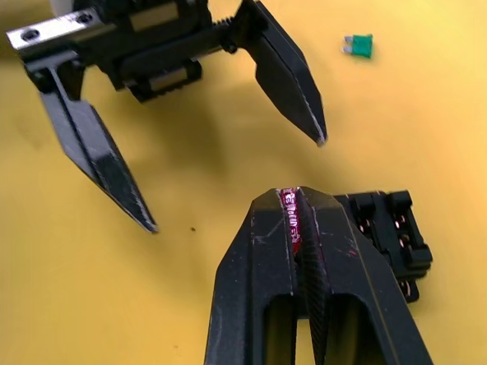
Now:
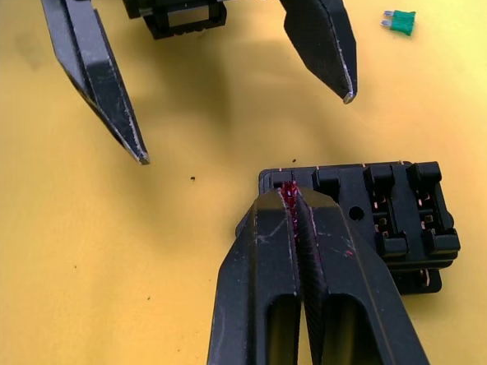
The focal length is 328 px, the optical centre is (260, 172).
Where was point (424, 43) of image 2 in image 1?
[383, 64]
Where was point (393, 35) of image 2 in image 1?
[355, 60]
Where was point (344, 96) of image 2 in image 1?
[316, 140]
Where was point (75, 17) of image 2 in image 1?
[76, 117]
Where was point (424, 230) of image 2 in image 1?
[402, 247]
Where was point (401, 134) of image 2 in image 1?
[373, 156]
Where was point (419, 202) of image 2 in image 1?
[397, 224]
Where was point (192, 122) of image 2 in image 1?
[187, 176]
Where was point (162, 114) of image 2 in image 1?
[160, 173]
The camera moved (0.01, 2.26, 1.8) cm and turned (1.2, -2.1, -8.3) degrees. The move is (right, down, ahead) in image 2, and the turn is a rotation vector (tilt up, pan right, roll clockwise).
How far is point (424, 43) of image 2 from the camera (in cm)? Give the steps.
Same point in image 1: (383, 64)
Lens distortion: small
Without the rotation = (383, 64) rotated by (-1.2, 2.1, 8.3) degrees = (410, 90)
Shift in y = 90 − 43 = 47 px
Pixels from centre = 90 − 172 = -82 px
Depth = (focal length × move down − pixels from centre × move ahead) ÷ shift = (328 × 2.26 − (-82) × 1.8) ÷ 47 = (741.28 − (-147.6)) ÷ 47 = 888.88 ÷ 47 = 18.9 cm
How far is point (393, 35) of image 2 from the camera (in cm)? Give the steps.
Same point in image 1: (355, 60)
Lens distortion: small
Without the rotation = (355, 60) rotated by (-1.2, 2.1, 8.3) degrees = (382, 82)
Shift in y = 82 − 35 = 47 px
Pixels from centre = 82 − 172 = -90 px
Depth = (focal length × move down − pixels from centre × move ahead) ÷ shift = (328 × 2.26 − (-90) × 1.8) ÷ 47 = (741.28 − (-162)) ÷ 47 = 903.28 ÷ 47 = 19.2 cm
